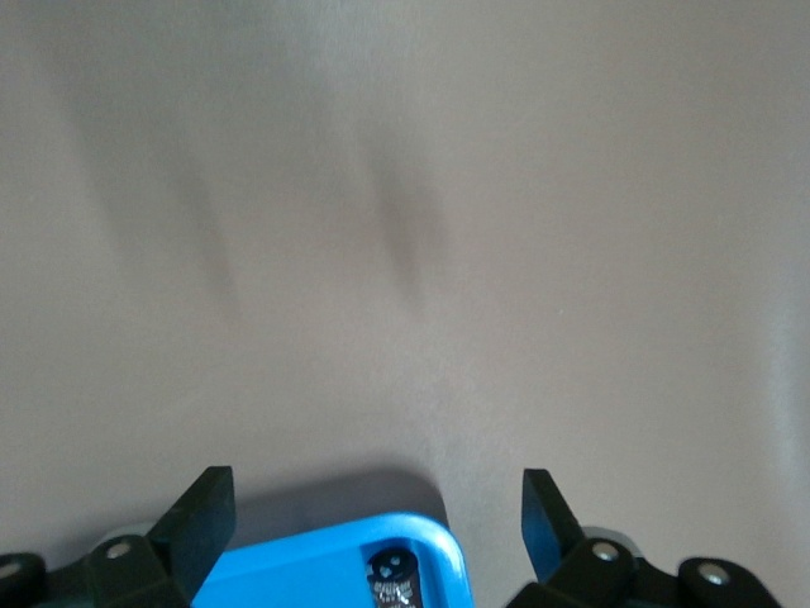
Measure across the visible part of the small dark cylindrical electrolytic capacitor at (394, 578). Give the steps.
True span ≈ 2.5 cm
Opposite edges: (370, 582), (418, 576)
Apparent span = sqrt((418 - 370)^2 + (582 - 576)^2) = 48 px
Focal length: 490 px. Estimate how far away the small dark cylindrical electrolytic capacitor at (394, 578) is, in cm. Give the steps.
Distance from the camera = focal length * true span / apparent span = 490 * 2.5 / 48 = 25.5 cm
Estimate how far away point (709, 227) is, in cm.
27.3
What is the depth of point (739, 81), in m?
0.261
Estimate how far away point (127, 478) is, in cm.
26.3
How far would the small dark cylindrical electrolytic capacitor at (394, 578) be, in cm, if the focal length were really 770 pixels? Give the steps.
Distance from the camera = focal length * true span / apparent span = 770 * 2.5 / 48 = 40.1 cm
